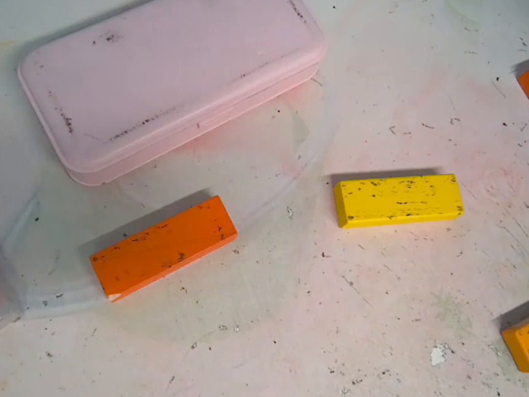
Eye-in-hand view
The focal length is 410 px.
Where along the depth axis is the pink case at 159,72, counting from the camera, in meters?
The camera is 0.270 m from the pink case at 159,72.
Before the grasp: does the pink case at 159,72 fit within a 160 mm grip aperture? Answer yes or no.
Yes
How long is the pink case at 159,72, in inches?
Somewhere around 7.6 in.
